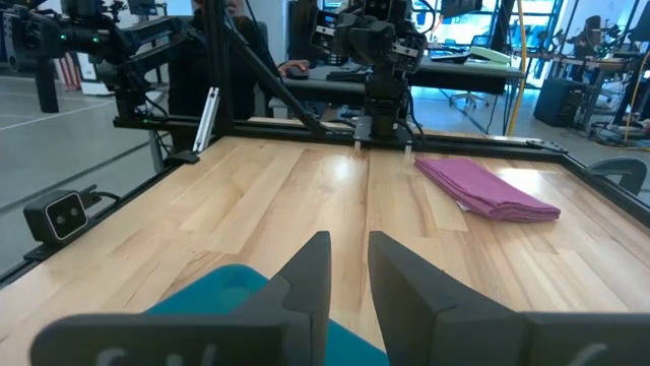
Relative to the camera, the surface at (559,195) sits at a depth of 532 millimetres.
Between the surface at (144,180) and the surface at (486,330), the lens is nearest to the surface at (486,330).
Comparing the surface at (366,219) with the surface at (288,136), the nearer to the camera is the surface at (366,219).
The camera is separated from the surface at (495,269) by 357 millimetres.
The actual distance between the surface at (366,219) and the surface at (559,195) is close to 340 millimetres.
